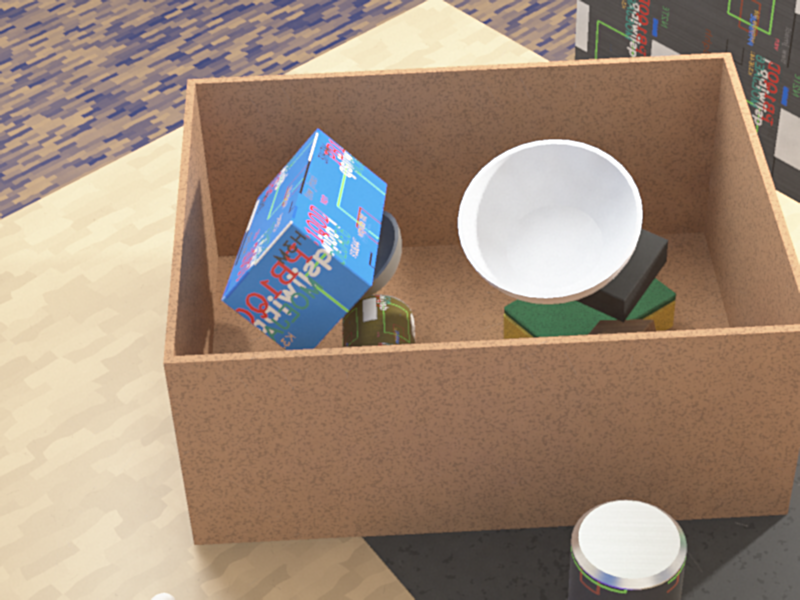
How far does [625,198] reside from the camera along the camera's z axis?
1158mm

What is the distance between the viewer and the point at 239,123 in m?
1.29

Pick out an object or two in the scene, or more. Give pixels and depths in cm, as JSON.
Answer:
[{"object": "box", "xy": [308, 246], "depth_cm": 106.4}]

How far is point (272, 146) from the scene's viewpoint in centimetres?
130.5

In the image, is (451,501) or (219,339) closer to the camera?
(451,501)

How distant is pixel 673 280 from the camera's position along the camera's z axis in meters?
1.34

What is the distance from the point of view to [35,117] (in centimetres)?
303.9

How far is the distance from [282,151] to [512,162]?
0.694 feet

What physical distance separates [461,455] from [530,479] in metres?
0.05

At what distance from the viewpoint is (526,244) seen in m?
1.18

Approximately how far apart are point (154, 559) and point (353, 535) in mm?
134

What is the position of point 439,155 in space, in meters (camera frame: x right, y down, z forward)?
(0.030, -0.110, 1.317)

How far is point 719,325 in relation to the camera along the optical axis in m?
1.30

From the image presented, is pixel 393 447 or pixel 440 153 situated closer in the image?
pixel 393 447

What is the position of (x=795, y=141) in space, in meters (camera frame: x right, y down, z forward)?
(0.387, -0.155, 1.687)

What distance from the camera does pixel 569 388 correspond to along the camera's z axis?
1074mm

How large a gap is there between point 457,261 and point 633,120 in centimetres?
17.8
